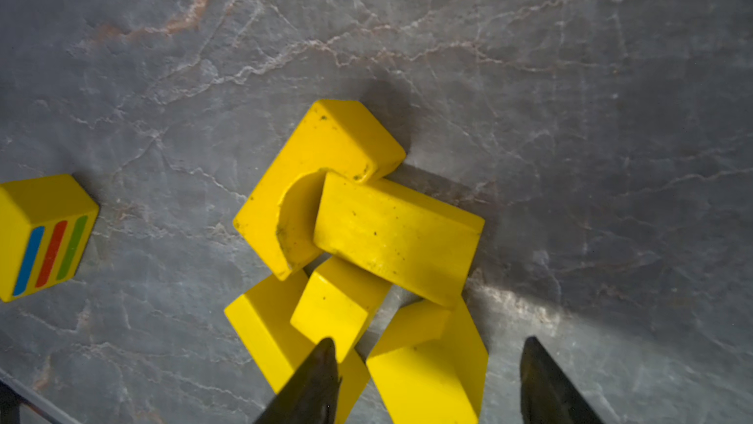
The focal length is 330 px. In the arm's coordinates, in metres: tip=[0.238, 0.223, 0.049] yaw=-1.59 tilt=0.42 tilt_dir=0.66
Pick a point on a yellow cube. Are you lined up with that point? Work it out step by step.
Yellow cube: at (42, 211)
Spot straight below the gripper: (434, 340)
Gap right in the image ≈ -0.203 m
Gap up in the image ≈ 0.021 m
Image right, in the arm's axes = (cos(yaw), sin(yaw)) = (cos(-1.59), sin(-1.59)) = (-0.019, -1.000)
Image up, in the arm's axes = (-sin(yaw), cos(yaw)) = (1.000, -0.019)
Move = gap right * image right + gap up * image up = -0.203 * (-0.019, -1.000) + 0.021 * (1.000, -0.019) = (0.025, 0.203) m
Target = tip + move = (0.238, 0.223) + (0.025, 0.203) = (0.263, 0.426) m
Distance to move = sqrt(0.025^2 + 0.203^2) = 0.205 m
Lined up (within 0.02 m)? 0.205 >= 0.02, so no
